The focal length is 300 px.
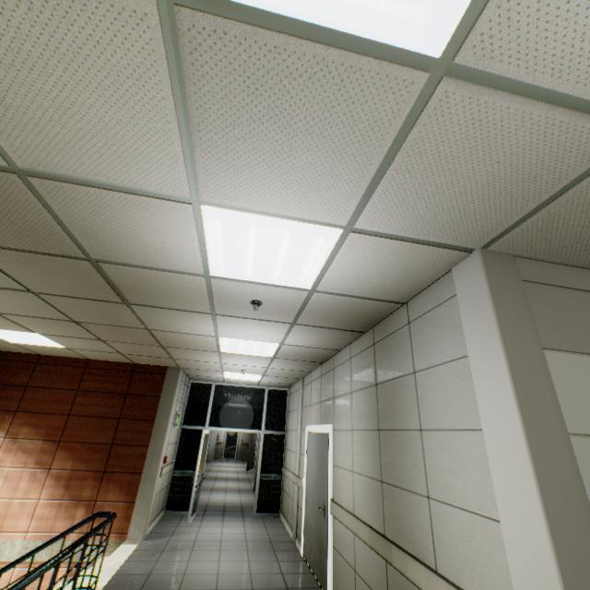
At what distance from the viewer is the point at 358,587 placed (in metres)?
3.25

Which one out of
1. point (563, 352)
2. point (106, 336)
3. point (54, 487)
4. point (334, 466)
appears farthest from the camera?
point (54, 487)

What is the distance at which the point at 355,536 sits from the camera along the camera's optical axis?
348cm

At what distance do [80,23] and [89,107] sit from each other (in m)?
0.35

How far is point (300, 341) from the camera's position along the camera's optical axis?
450 centimetres

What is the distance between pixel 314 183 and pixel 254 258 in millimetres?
933

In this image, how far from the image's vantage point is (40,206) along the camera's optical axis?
77.8 inches

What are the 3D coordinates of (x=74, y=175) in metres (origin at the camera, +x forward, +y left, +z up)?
(1.71, 1.28, 0.69)

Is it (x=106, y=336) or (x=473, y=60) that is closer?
(x=473, y=60)

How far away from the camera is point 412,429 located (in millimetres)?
2662

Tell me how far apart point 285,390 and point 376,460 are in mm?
6236

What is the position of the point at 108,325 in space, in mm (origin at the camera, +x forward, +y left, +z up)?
(4344, 2749, -455)

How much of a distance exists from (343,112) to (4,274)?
360 centimetres

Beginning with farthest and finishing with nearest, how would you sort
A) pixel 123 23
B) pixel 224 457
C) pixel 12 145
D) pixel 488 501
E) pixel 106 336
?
pixel 224 457, pixel 106 336, pixel 488 501, pixel 12 145, pixel 123 23

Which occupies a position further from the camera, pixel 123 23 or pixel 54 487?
pixel 54 487

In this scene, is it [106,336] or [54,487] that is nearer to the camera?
[106,336]

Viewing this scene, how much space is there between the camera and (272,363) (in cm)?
606

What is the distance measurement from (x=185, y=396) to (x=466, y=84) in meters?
9.03

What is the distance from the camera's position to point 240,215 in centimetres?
194

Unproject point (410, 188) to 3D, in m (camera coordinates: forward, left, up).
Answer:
(1.65, -0.65, 0.60)

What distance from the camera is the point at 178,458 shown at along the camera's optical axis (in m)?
7.97

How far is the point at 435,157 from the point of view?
146 centimetres

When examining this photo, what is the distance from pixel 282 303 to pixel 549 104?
8.18ft
